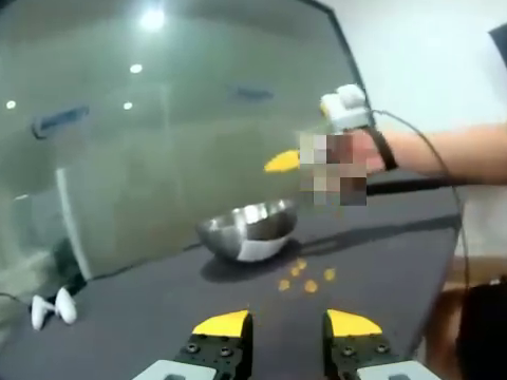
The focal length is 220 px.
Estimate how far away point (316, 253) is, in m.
0.381
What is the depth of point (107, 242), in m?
0.536
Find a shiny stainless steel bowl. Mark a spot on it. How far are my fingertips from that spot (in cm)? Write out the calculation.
Where the fingertips would meet: at (283, 292), depth ≈ 12.4 cm
Shiny stainless steel bowl: at (249, 234), depth ≈ 34.4 cm
Ahead = object depth - fingertip depth = 34.4 - 12.4 = 22.0 cm
Right of the fingertips ≈ -5.6 cm
Down from the fingertips ≈ -0.6 cm
Total distance = √(ahead² + right² + down²) = √(22.0² + (-5.6)² + (-0.6)²) = 22.7 cm
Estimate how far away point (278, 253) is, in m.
0.429
